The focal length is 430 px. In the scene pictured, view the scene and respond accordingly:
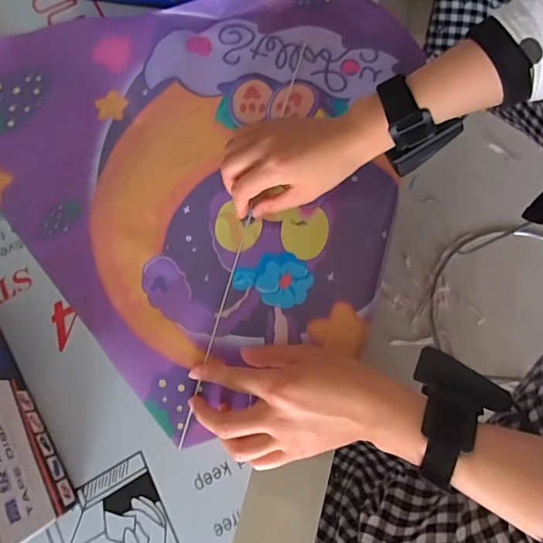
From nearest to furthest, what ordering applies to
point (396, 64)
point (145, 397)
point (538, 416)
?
point (538, 416) < point (145, 397) < point (396, 64)

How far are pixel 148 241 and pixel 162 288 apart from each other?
0.163 feet

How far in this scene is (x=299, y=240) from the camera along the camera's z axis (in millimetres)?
461

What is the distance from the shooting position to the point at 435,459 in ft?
1.054

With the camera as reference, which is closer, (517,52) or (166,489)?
(517,52)

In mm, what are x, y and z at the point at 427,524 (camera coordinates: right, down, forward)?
(118, 189, 350)

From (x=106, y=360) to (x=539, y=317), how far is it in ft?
2.676

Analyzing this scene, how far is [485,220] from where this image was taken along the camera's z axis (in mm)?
897

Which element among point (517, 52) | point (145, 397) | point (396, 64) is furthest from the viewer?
point (396, 64)

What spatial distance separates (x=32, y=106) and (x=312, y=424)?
440 mm

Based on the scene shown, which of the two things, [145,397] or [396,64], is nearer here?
[145,397]

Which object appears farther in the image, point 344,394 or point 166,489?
point 166,489

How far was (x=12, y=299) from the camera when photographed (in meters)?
0.420

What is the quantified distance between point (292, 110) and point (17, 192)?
0.992 feet

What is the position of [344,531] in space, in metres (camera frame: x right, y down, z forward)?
(0.063, 0.221, 0.401)

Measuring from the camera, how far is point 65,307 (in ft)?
1.370

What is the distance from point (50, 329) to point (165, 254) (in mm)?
126

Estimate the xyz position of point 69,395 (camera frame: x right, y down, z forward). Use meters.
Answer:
(-0.183, 0.110, 0.404)

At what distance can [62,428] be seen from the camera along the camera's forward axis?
0.398 meters

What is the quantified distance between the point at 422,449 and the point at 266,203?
0.235 meters

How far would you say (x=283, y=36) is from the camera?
47.0 cm

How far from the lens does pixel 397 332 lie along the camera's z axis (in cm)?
85.8

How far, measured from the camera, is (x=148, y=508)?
0.387 metres
